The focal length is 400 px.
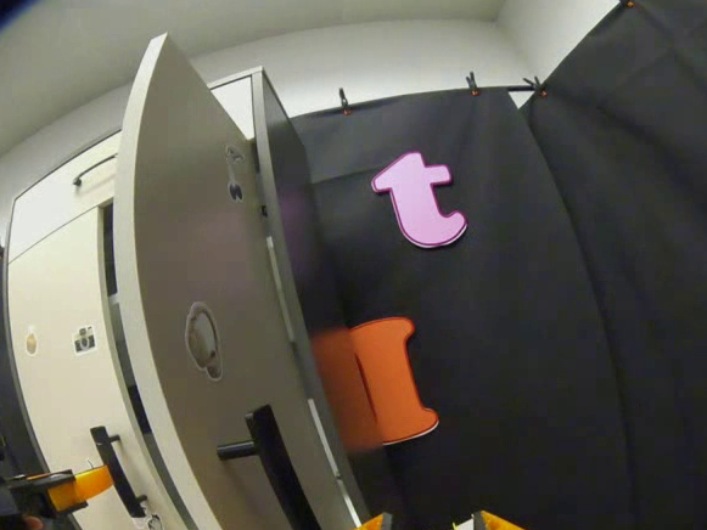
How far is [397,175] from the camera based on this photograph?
2.951 feet

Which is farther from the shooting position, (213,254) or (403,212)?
(403,212)

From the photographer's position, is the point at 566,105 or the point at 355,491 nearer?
the point at 355,491

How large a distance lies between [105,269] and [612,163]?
3.096 feet

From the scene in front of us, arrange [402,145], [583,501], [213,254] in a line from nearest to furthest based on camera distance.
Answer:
1. [213,254]
2. [583,501]
3. [402,145]

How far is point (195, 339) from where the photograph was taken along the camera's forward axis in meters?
0.18

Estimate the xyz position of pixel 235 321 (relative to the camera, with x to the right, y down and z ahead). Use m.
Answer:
(-0.075, 0.037, 0.236)

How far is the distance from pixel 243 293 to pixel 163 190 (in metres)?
0.11

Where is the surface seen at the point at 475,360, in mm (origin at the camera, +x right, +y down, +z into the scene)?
(254, 224, 763)

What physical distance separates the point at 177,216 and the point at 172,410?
11.6cm

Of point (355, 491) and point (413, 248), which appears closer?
point (355, 491)

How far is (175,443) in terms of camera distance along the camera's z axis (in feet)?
0.42

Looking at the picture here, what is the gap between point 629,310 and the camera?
704 millimetres

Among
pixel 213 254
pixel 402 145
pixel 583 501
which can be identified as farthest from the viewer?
pixel 402 145

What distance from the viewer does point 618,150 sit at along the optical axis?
2.262ft

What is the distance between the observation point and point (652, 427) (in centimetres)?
59.1

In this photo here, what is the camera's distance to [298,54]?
1.46 meters

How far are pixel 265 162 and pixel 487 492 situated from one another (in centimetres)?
81.0

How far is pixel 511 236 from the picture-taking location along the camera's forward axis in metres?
0.83

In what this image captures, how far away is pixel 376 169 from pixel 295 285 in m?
0.65

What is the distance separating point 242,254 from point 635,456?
0.93m

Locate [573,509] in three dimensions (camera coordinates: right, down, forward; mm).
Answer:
(485, 614, 607)

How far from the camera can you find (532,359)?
748 millimetres
